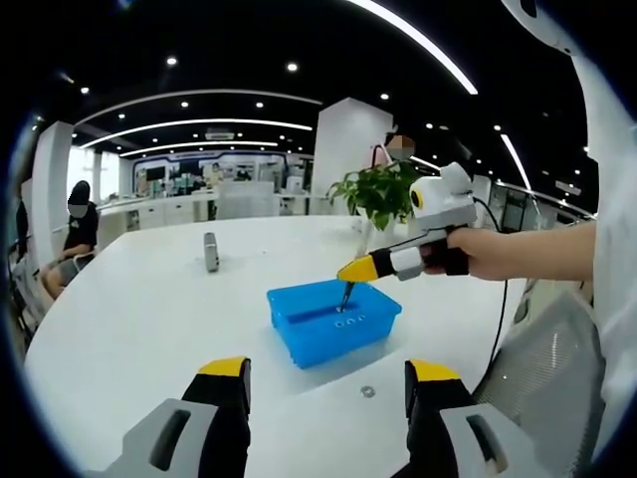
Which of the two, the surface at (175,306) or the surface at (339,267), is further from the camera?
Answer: the surface at (339,267)
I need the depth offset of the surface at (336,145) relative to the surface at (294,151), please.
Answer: -1.75 m
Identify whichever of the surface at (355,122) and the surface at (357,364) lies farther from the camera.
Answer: the surface at (355,122)
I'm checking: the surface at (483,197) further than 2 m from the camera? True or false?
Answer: true
